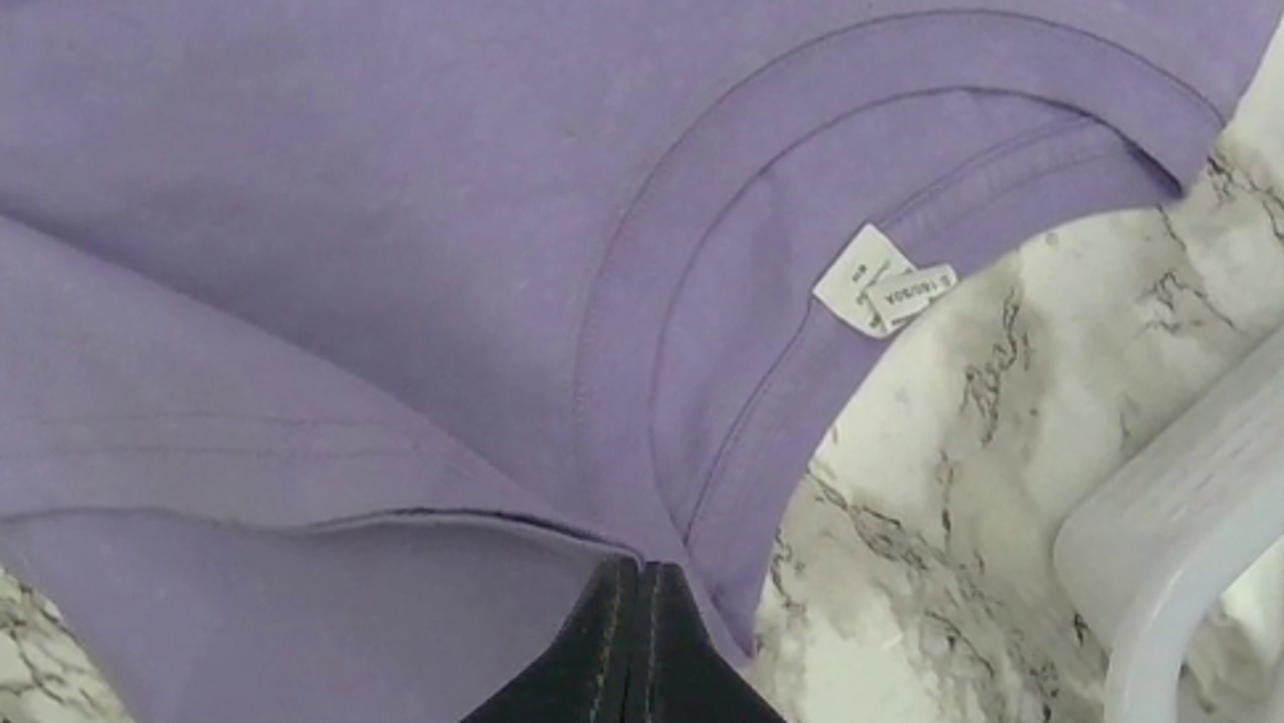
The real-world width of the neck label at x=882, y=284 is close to 26mm.
